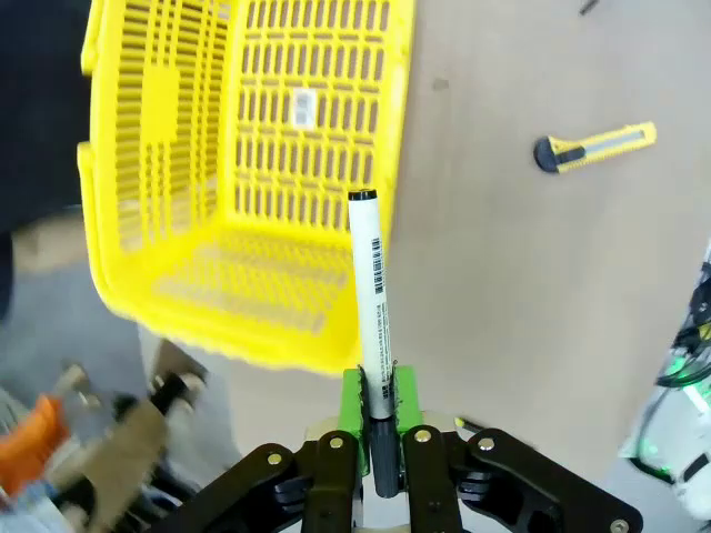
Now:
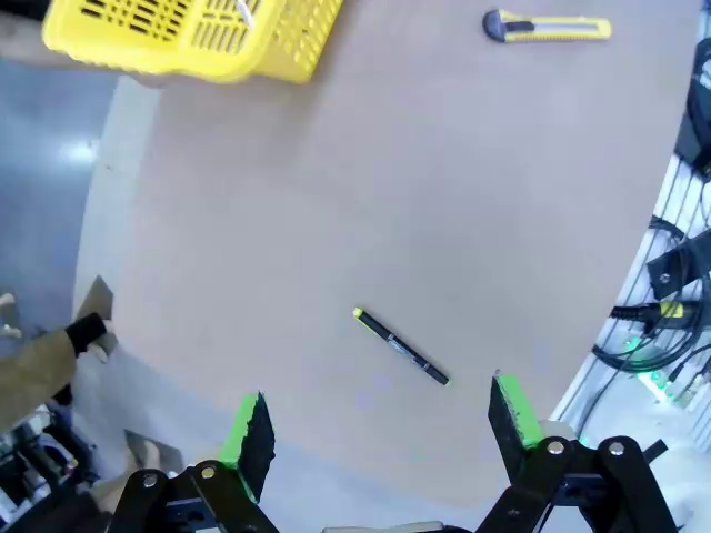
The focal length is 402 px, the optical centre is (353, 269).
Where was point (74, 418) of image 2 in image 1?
[173, 466]
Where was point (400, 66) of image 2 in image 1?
[460, 216]
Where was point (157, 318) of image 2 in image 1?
[278, 440]
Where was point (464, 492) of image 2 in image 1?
hidden
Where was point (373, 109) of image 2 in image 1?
[443, 262]
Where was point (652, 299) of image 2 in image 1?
[691, 324]
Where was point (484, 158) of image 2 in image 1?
[548, 288]
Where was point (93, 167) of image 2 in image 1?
hidden
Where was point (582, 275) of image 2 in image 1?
[634, 358]
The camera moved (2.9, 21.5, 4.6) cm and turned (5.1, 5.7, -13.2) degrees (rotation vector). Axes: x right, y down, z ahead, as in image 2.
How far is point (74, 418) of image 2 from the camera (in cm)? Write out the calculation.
In image 1: (173, 466)
Lens distortion: too large to triangulate
Estimated depth ≈ 188.8 cm
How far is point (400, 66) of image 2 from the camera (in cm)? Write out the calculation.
In image 1: (460, 216)
Lens distortion: too large to triangulate
Estimated depth ≈ 38.0 cm
